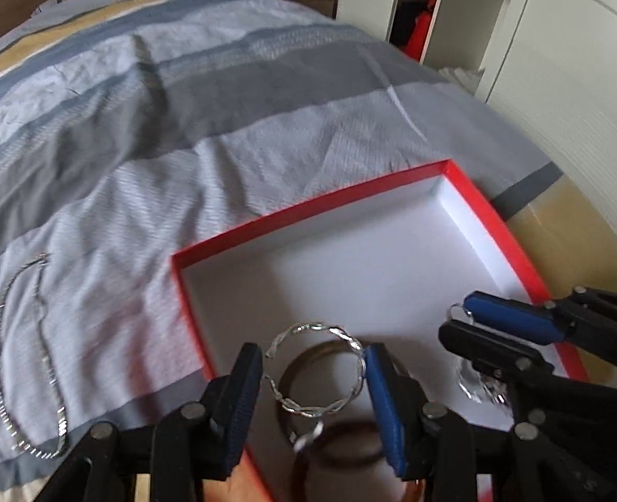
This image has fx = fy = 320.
So how far away from us is the red box at pixel column 489, row 210 in this picture (inches)?
8 inches
How much distance separates the camera from point column 530, row 459 (inches)?
2 inches
How far away does point column 391, row 131 sit from the point where this was shot (inches)?
11 inches
Does point column 139, row 327 lie farther from the camera than point column 238, row 372? (yes/no)
yes
Tell me whether point column 237, row 324 is closer to the camera than point column 225, row 28. (yes/no)
yes
the depth at point column 317, row 150 (inches)?
10 inches
